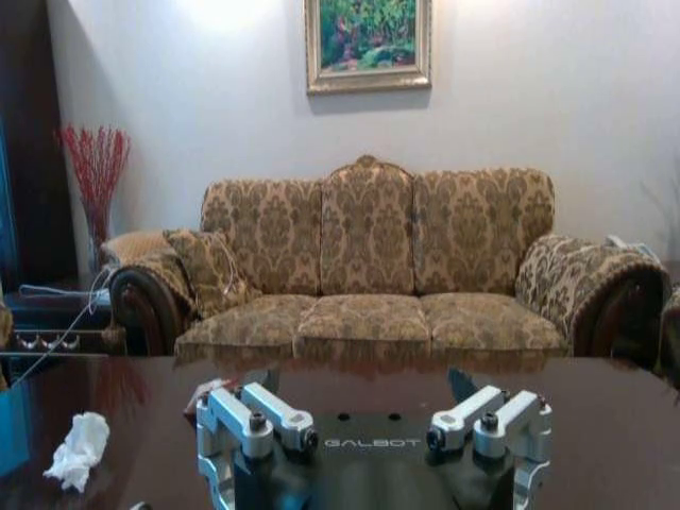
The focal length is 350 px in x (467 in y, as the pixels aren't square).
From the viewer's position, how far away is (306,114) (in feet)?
7.32

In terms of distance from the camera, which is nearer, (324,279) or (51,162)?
(324,279)

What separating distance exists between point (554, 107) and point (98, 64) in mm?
2981

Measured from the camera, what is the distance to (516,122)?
2.08 metres

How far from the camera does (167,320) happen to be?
149.9 centimetres

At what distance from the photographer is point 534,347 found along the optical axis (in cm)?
126.2

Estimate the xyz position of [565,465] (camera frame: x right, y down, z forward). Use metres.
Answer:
(0.358, 0.247, 0.552)

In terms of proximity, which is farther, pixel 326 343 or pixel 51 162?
pixel 51 162

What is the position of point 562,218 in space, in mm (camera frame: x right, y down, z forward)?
(1333, -195, 2091)

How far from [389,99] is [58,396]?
1941mm

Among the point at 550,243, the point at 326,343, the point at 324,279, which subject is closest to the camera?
the point at 326,343

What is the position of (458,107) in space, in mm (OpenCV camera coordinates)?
(707, -705, 2116)

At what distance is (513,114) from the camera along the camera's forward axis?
6.812ft

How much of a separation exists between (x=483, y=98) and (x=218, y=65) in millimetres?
1699

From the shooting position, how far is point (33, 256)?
7.337ft

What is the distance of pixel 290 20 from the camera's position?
218.7 cm

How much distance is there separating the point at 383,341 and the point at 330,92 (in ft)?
4.48

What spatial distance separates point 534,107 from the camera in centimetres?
205.7

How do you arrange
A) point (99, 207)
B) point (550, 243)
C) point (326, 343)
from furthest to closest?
point (99, 207) > point (550, 243) > point (326, 343)

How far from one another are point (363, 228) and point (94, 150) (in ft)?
6.12

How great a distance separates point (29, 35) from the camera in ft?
7.27

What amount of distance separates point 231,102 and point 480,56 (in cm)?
158.6
